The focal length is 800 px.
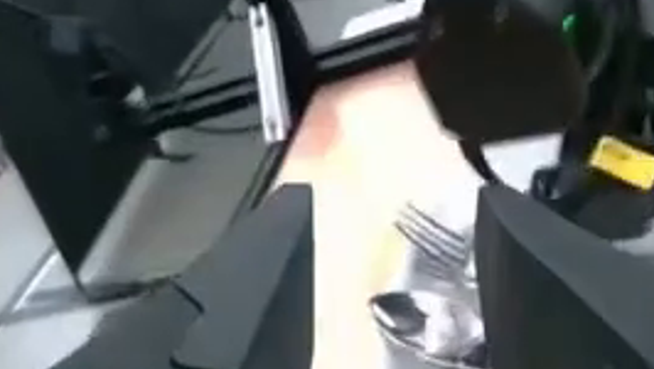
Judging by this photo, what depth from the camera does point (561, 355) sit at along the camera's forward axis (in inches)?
3.11

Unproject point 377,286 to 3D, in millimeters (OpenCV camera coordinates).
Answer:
(33, 65, 527)

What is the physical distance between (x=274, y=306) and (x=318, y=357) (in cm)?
42.7

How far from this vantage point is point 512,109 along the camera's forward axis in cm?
29.3

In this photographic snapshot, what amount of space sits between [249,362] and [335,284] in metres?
0.525

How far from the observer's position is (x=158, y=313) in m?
0.070

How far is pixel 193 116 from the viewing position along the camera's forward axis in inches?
40.34

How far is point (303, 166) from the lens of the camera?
31.03 inches

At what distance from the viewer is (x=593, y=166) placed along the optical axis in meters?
0.339

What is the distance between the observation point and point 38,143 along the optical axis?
9.321 ft

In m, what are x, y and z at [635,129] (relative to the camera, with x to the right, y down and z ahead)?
(0.140, -0.025, 0.361)

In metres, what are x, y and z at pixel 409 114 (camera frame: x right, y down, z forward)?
(0.082, -0.070, 0.789)

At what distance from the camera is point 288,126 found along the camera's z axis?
883mm

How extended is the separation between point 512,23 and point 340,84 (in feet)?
2.239

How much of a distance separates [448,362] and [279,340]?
0.327 meters

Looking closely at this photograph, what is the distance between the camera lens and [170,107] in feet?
3.454
